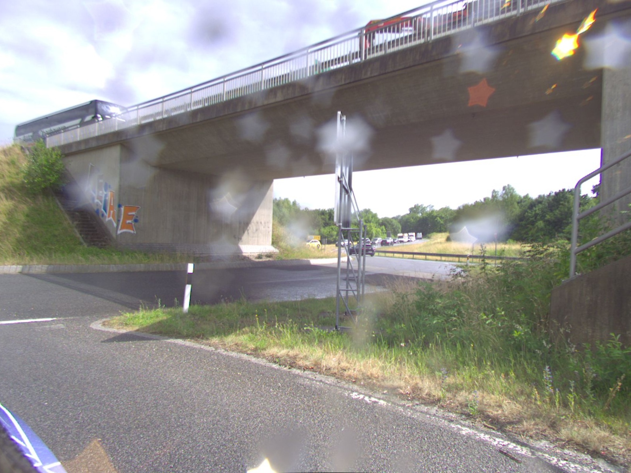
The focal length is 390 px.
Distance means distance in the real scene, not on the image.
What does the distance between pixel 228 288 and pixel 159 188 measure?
505 inches

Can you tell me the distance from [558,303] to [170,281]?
38.5 ft

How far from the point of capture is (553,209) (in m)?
63.7

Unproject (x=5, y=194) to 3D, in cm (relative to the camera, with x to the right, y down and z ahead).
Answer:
(-1579, -207, 2078)

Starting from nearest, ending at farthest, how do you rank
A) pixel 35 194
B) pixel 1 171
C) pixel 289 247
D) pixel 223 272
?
pixel 223 272 → pixel 35 194 → pixel 1 171 → pixel 289 247

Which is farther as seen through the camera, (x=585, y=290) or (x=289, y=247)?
(x=289, y=247)

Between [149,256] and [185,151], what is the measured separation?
5.61m

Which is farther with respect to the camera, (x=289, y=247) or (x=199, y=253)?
(x=289, y=247)

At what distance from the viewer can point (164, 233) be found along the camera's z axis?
23.1m

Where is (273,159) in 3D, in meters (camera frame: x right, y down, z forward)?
(-2.05, -3.66, 19.28)

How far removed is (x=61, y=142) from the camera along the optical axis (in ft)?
82.0

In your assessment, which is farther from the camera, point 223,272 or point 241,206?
point 241,206

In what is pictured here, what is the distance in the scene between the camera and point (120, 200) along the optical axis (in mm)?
21065

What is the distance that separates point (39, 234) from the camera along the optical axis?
1899 cm

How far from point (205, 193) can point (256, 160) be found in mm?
6879

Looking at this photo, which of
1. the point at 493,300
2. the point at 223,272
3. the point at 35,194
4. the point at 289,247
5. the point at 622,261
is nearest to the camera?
the point at 622,261

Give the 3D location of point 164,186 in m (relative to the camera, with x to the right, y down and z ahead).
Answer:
(-8.65, -2.79, 22.94)

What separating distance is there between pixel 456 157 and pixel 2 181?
23473 millimetres

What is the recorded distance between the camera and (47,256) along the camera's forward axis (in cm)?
1744

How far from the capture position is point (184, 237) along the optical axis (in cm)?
2403

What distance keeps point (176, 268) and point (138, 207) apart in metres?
6.95

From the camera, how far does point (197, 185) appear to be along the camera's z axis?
24.7m

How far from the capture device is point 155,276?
14.5 metres
